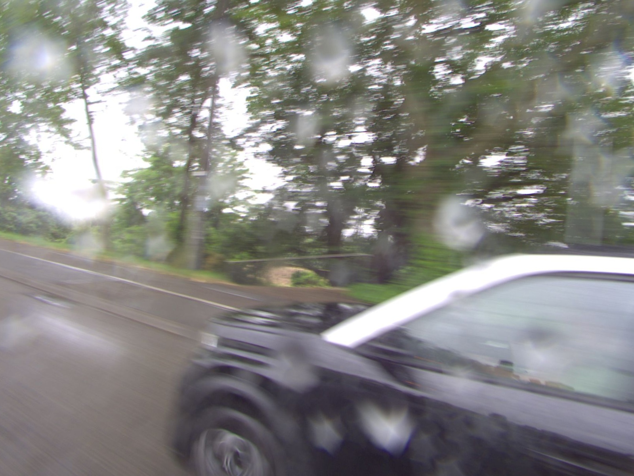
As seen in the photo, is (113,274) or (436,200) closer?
(436,200)

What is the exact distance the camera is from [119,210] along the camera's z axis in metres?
35.3

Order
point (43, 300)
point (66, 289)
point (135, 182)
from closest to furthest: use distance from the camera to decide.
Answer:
point (43, 300), point (66, 289), point (135, 182)

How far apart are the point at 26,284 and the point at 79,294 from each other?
5.87 ft

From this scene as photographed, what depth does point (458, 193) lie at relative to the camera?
332 inches

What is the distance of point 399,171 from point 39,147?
2152cm

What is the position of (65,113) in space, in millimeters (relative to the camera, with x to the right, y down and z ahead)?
(-12607, -5977, 19814)

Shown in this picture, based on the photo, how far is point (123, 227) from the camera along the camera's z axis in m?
37.1

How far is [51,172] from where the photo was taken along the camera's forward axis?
24.1 m

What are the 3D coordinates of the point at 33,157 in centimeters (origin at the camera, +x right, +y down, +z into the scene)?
(-1443, -394, 2012)

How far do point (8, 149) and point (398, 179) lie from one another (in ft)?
62.2

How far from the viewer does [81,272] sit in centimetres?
1028

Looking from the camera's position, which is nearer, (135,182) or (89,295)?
(89,295)

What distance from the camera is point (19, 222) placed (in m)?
36.8

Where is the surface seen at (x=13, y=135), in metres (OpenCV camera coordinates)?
(-14.62, -4.76, 19.01)

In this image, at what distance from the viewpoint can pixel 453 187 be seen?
8.44 metres

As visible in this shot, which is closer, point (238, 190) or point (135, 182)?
point (135, 182)

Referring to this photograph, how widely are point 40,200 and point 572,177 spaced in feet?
151

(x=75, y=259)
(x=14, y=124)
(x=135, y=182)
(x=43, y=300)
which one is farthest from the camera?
(x=135, y=182)

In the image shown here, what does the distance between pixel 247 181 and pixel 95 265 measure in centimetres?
2669

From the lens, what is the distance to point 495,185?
57.9 ft

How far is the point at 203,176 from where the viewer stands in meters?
11.5

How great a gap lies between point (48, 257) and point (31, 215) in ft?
104
